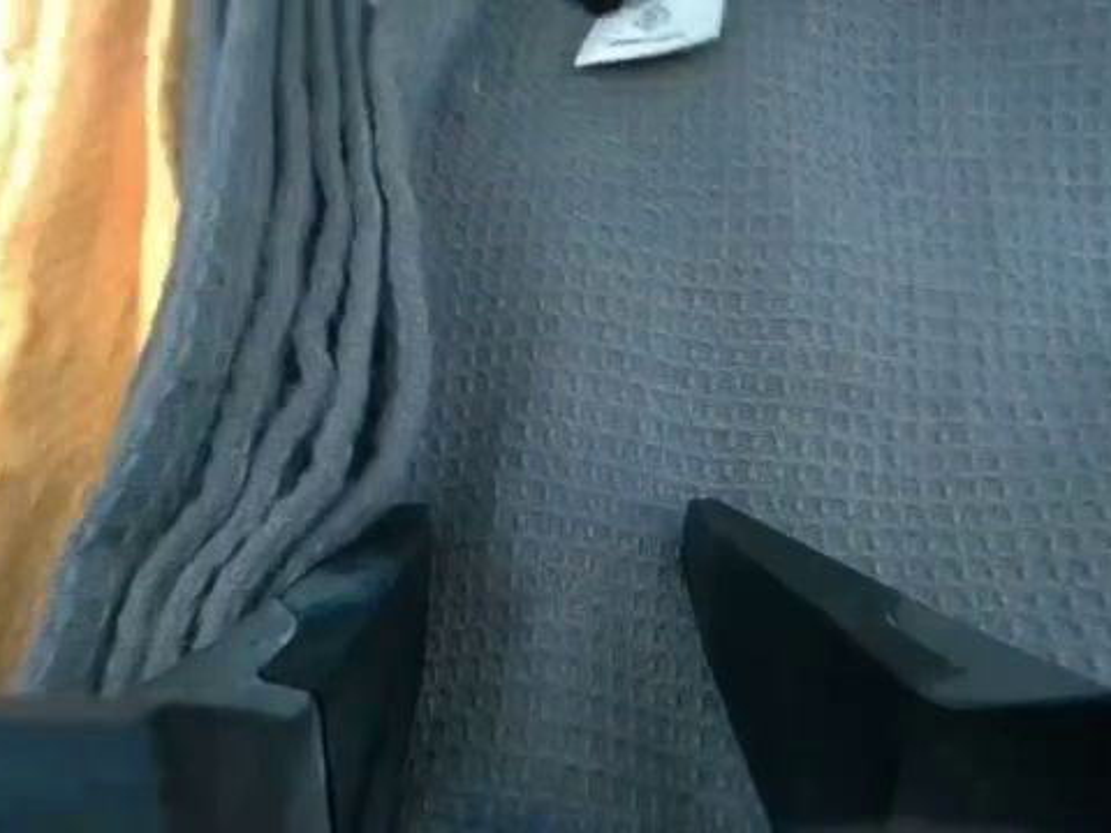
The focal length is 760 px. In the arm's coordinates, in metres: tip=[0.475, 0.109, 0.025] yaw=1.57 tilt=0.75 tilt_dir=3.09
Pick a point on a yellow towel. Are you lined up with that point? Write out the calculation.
Yellow towel: at (65, 257)
Spot straight below the gripper: (561, 548)
Offset right in the picture ≈ -0.076 m
Offset up in the picture ≈ 0.042 m
Picture right, in the arm's axes = (cos(yaw), sin(yaw)) = (cos(1.57), sin(1.57)) = (0.001, 1.000)
Picture up, in the arm's axes = (-sin(yaw), cos(yaw)) = (-1.000, 0.001)
Move = offset right × picture right + offset up × picture up = -0.076 × (0.001, 1.000) + 0.042 × (-1.000, 0.001) = (-0.042, -0.076) m
Target = tip + move = (0.475, 0.109) + (-0.042, -0.076) = (0.433, 0.033) m
Distance to move = √((-0.042)² + (-0.076)²) = 0.087 m
Lined up (within 0.02 m)? 0.087 ≥ 0.02, so no
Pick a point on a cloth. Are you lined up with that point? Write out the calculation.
Cloth: at (827, 251)
Spot straight below the gripper: (561, 548)
Offset right in the picture ≈ 0.045 m
Offset up in the picture ≈ 0.047 m
Picture right, in the arm's axes = (cos(yaw), sin(yaw)) = (cos(1.57), sin(1.57)) = (0.001, 1.000)
Picture up, in the arm's axes = (-sin(yaw), cos(yaw)) = (-1.000, 0.001)
Move = offset right × picture right + offset up × picture up = 0.045 × (0.001, 1.000) + 0.047 × (-1.000, 0.001) = (-0.047, 0.045) m
Target = tip + move = (0.475, 0.109) + (-0.047, 0.045) = (0.428, 0.154) m
Distance to move = √((-0.047)² + 0.045²) = 0.065 m
Lined up (within 0.02 m)? 0.065 ≥ 0.02, so no
